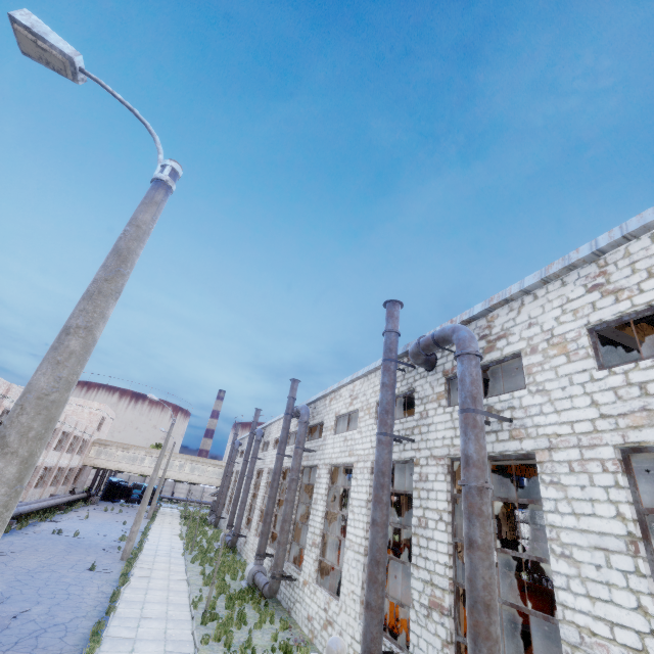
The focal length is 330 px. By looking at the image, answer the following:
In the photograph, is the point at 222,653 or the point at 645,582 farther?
the point at 222,653

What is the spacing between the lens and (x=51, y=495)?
119 feet

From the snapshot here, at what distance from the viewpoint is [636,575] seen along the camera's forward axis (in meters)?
5.30

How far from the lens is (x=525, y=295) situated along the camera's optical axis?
9.00m

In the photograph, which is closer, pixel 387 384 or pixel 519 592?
pixel 387 384

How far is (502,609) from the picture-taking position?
2194 cm

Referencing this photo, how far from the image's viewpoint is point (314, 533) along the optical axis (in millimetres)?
16469

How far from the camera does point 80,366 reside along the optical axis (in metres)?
3.15

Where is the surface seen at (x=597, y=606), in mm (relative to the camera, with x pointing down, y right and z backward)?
(4808, 4649, -5625)

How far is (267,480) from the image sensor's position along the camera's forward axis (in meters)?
28.3

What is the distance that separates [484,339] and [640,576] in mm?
5894

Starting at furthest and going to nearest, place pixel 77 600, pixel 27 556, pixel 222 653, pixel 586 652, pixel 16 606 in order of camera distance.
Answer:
pixel 27 556 → pixel 77 600 → pixel 16 606 → pixel 222 653 → pixel 586 652

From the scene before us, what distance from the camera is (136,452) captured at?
47.5 metres

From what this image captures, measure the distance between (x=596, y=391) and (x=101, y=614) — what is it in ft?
61.0

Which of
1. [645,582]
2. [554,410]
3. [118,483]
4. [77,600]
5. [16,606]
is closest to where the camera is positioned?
[645,582]

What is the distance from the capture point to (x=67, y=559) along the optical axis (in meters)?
19.0

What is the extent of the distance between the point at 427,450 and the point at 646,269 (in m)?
7.35

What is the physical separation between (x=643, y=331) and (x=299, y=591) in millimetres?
17795

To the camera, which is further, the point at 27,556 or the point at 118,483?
the point at 118,483

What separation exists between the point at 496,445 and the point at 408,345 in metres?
5.48

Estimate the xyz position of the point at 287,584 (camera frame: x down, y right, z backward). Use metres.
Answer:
(13.82, -2.11, -17.58)

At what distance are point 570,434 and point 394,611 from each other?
1188 cm

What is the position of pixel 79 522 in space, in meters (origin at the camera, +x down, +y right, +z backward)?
(18.14, -22.97, -30.31)
